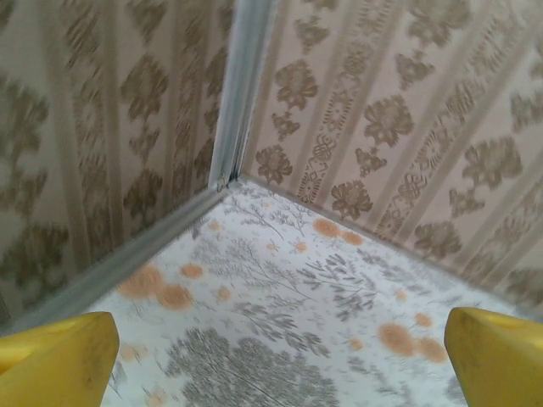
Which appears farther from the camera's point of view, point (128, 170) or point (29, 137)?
point (128, 170)

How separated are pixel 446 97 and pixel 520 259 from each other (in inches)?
9.97

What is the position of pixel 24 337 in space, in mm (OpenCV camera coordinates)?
(-57, 31, 75)

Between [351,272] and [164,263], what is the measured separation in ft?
0.762

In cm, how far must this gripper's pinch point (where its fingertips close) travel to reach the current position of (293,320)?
27.0

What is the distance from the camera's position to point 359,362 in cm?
32.7

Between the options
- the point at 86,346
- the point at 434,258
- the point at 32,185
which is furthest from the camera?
the point at 434,258

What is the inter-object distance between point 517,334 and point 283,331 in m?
0.285

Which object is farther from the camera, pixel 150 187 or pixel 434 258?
pixel 434 258

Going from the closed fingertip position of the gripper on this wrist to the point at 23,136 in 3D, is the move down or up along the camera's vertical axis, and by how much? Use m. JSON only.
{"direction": "up", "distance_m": 0.087}

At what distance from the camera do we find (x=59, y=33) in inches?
9.60

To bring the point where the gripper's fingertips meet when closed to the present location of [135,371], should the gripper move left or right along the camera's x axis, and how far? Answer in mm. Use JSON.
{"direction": "left", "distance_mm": 117}

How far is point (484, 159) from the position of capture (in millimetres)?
421

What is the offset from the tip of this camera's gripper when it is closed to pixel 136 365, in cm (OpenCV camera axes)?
(-11.7, 10.1, 18.0)

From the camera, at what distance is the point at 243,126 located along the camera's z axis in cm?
53.5

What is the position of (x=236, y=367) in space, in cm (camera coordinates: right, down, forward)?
(-3.4, 14.6, 29.3)

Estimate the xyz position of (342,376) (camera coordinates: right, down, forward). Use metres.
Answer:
(0.064, 0.164, 0.310)

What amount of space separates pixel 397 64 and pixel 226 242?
311 mm

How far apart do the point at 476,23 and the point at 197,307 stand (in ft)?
1.413

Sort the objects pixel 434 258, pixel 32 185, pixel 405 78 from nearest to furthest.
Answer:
pixel 32 185, pixel 405 78, pixel 434 258

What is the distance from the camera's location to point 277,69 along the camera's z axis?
19.08 inches

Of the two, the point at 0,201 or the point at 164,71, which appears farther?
the point at 164,71

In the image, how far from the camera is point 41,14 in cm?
22.9

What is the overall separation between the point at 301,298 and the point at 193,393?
5.95 inches

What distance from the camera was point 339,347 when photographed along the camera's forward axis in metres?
0.336

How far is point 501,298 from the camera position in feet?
1.532

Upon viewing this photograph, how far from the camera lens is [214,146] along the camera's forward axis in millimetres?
541
